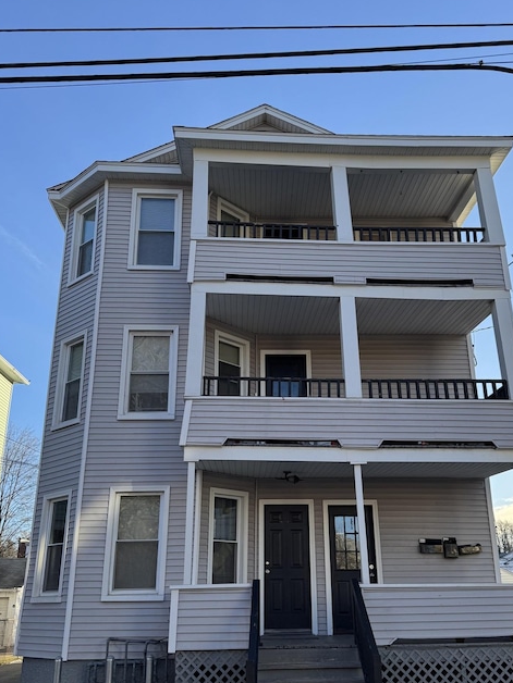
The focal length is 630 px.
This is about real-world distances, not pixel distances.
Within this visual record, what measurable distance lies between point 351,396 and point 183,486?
10.7ft

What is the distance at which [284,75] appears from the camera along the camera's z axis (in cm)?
667

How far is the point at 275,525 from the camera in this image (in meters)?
11.6

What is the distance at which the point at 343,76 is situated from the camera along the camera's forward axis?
7886 mm

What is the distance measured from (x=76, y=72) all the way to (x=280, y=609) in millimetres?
8964

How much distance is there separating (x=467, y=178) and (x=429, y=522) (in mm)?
6723

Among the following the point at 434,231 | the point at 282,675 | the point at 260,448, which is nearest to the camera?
the point at 282,675

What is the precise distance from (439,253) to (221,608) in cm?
709

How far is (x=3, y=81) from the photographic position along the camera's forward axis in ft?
20.2

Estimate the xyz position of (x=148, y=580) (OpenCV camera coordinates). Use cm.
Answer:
(-178, 395, 1041)

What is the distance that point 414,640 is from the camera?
9.18 meters

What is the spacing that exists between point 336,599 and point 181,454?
3776mm

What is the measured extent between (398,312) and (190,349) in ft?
13.0

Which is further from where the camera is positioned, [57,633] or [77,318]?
[77,318]

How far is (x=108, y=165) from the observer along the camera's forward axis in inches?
502

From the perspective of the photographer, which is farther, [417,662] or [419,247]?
[419,247]

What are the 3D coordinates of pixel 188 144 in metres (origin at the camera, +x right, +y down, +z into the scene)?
(-1.24, -3.66, 11.93)

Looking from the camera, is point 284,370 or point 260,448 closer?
point 260,448

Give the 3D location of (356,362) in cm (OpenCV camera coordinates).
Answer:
(169, 36, 1060)

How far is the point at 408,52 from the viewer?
679cm

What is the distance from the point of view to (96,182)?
43.0ft

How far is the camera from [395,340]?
12698 millimetres

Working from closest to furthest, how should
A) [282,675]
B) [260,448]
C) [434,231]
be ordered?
[282,675] < [260,448] < [434,231]
